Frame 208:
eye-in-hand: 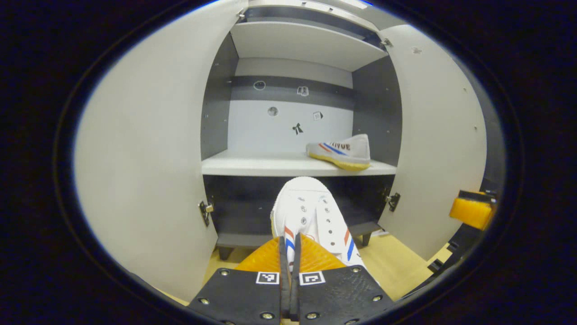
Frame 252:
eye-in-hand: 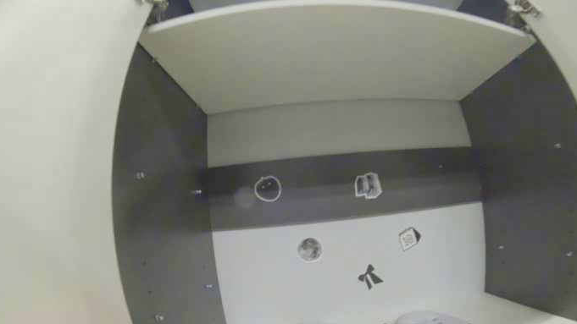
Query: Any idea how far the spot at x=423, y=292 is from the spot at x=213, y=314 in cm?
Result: 38
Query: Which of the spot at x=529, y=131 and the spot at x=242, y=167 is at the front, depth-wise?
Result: spot at x=529, y=131
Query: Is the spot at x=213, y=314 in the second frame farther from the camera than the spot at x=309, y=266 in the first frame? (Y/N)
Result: Y
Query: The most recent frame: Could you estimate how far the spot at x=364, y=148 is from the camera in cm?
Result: 48
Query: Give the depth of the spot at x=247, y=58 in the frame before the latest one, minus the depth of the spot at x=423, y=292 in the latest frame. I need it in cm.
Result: -11
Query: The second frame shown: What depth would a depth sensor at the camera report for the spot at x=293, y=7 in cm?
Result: 27
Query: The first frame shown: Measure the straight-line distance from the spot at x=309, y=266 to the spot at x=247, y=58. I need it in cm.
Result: 51
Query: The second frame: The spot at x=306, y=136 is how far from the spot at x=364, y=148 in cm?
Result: 11
